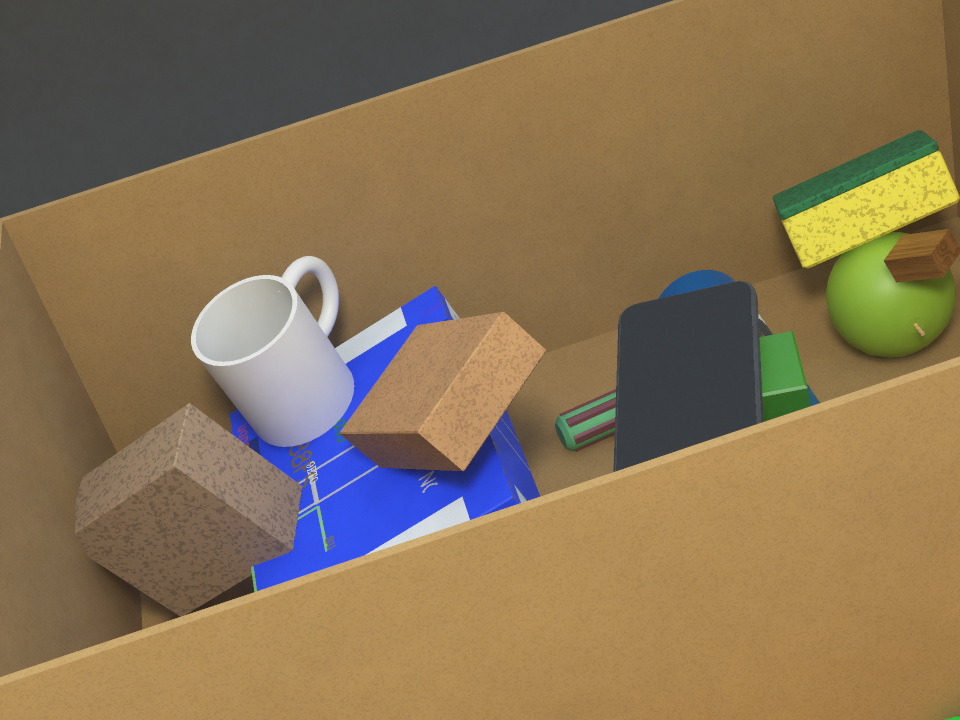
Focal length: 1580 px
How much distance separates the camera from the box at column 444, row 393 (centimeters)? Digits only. 78.6
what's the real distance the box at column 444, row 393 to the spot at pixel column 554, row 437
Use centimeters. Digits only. 22.4
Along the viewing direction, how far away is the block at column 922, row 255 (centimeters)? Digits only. 89.8
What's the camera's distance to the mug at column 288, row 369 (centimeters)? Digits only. 89.5
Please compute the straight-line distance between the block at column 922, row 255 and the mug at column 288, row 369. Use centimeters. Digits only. 36.7
